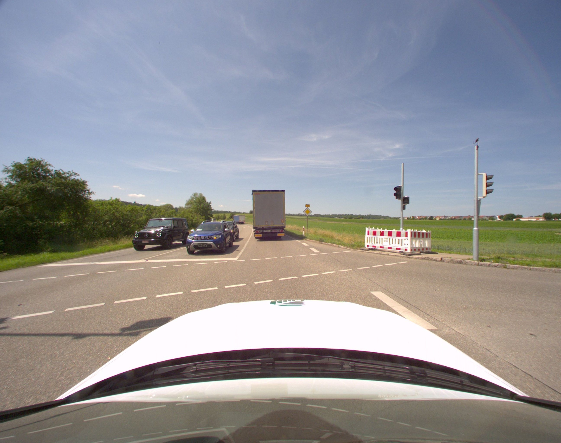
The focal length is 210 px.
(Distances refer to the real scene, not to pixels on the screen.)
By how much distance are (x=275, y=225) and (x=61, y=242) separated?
1865 cm

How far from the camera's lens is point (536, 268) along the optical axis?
662cm

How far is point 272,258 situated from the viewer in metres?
8.79

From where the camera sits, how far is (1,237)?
15.2 meters

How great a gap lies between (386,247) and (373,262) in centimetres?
264

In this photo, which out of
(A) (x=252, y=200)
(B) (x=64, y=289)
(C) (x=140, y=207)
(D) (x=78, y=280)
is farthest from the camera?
(C) (x=140, y=207)

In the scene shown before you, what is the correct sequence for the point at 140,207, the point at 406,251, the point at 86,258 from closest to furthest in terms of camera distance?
the point at 406,251 < the point at 86,258 < the point at 140,207

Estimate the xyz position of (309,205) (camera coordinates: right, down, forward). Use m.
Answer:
(2.32, -1.36, 19.25)

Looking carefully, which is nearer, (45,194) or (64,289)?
(64,289)

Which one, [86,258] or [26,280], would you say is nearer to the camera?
[26,280]

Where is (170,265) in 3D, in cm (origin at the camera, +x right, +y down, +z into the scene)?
(-422, 165, 778)

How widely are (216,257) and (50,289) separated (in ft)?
16.4

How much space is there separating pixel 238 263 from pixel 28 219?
21.8 meters

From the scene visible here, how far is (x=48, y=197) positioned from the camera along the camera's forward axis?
18641 millimetres

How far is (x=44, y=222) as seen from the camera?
58.9ft

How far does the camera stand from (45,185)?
1630 centimetres

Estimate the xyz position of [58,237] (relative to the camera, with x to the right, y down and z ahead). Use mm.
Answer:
(-19159, 1435, 17773)

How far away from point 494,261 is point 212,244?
11.0 metres

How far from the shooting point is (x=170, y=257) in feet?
30.9

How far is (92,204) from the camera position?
24.5 m

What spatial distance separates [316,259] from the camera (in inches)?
332

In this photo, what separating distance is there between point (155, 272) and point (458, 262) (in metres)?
10.4
